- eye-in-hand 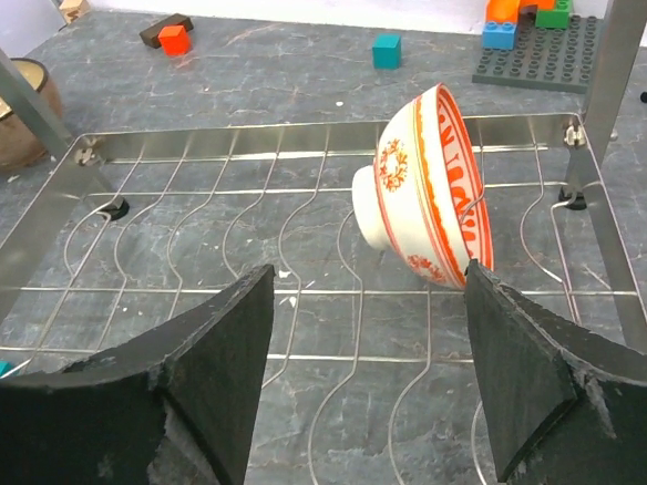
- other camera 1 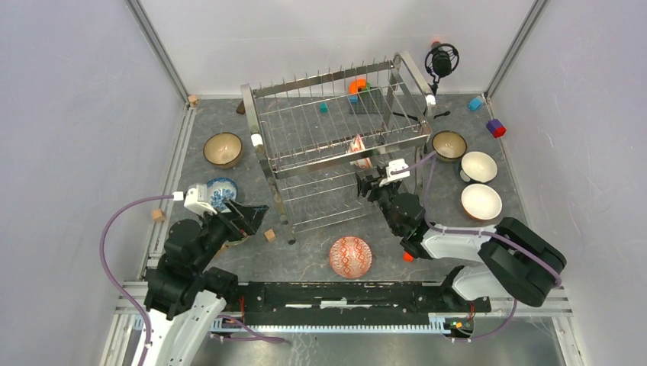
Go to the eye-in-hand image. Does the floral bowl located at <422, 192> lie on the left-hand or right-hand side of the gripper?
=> Relative to my fingers, the floral bowl located at <422, 192> is on my right.
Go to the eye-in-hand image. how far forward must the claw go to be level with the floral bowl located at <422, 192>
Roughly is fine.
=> Counting only the direction the gripper points, the floral bowl located at <422, 192> is ahead of the jaw tips by 7 centimetres.
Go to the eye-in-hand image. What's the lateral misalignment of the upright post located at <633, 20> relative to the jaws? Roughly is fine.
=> The left/right gap between the gripper fingers and the upright post located at <633, 20> measures 14 centimetres right.
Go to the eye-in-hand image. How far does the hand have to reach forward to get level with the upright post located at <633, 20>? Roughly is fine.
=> Looking down the gripper's axis, the fingertips are behind the upright post located at <633, 20> by 16 centimetres.
